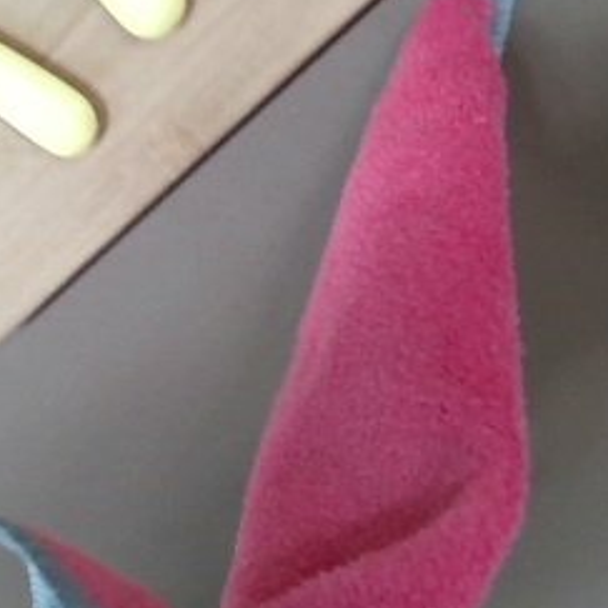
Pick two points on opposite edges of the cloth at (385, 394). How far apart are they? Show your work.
True size ≈ 5.5 cm
Edge pixels: (290, 363), (525, 440)
Size in the image = √((525 − 290)² + (440 − 363)²) = 247 px
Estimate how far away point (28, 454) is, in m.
0.38
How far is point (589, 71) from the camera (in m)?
0.27
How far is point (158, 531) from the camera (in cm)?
37.7
